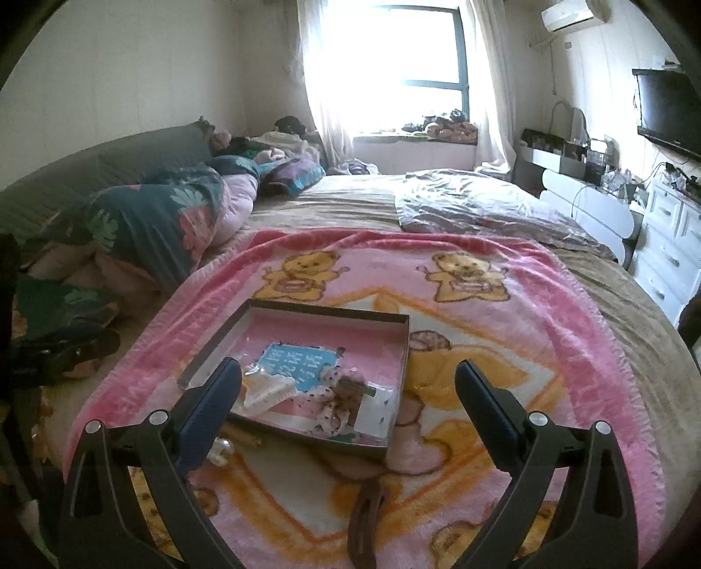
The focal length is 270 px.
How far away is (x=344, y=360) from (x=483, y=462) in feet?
0.80

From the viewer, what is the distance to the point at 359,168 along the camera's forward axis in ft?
7.61

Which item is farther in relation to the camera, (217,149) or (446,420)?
(217,149)

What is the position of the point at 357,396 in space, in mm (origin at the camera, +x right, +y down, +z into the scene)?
(12, 131, 305)

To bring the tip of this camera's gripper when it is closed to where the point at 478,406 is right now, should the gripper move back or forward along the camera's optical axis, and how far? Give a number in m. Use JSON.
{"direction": "back", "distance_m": 0.043}

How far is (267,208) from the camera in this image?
46.06 inches

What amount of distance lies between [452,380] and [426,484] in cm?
15.7

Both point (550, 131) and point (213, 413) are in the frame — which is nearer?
point (213, 413)

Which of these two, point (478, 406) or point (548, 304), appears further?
point (548, 304)

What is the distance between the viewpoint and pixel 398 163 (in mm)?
2557

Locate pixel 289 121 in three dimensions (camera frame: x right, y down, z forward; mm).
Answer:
(-588, -1696, 2314)

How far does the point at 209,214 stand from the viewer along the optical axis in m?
0.63

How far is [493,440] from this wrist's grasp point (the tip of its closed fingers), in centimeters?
7.8

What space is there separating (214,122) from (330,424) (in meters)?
2.65

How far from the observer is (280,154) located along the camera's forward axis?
185.3 cm

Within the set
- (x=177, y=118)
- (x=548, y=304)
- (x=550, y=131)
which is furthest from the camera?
(x=550, y=131)

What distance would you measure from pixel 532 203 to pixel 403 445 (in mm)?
1223

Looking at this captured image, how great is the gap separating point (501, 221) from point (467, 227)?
0.14 metres

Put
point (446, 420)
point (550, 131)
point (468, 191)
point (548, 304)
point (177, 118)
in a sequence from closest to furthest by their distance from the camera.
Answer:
point (446, 420) → point (548, 304) → point (468, 191) → point (177, 118) → point (550, 131)

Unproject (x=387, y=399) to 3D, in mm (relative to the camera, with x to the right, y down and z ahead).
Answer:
(47, 134, 302)

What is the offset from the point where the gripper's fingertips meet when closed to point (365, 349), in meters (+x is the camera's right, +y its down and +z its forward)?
(0.026, 0.059, 0.277)

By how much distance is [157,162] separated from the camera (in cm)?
126.8

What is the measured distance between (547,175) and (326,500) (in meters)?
2.50

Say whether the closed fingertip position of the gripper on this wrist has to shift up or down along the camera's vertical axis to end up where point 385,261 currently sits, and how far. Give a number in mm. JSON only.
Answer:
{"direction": "up", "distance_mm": 100}

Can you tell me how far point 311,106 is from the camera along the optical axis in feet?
7.28

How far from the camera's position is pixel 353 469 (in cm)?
24.9

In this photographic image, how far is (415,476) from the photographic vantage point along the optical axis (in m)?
0.23
